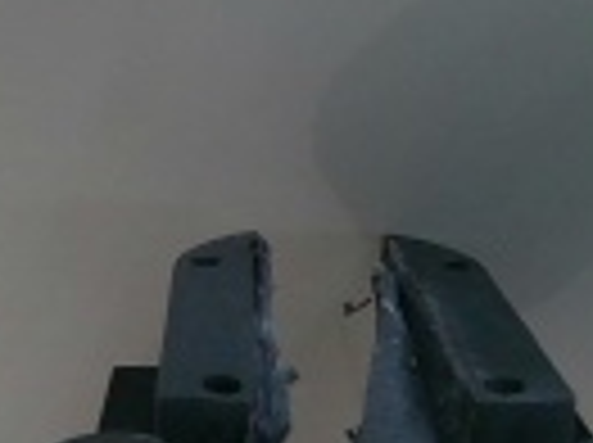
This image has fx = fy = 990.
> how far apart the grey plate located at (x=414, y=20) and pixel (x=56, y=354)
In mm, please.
105 millimetres
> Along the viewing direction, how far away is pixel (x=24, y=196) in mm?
152 millimetres
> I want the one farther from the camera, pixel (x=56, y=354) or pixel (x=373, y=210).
pixel (x=56, y=354)
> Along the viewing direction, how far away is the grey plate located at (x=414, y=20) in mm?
96 millimetres
